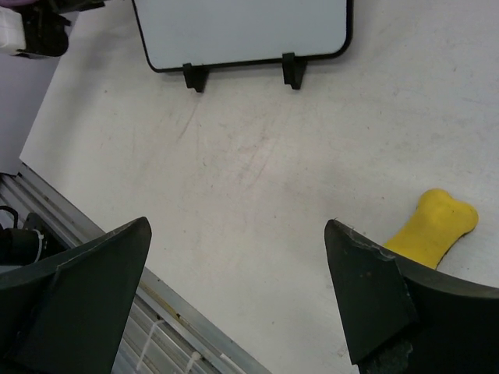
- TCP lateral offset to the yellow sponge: right 0.14 metres
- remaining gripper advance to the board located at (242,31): 0.27 metres
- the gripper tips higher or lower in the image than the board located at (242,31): lower
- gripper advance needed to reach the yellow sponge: 0.04 metres
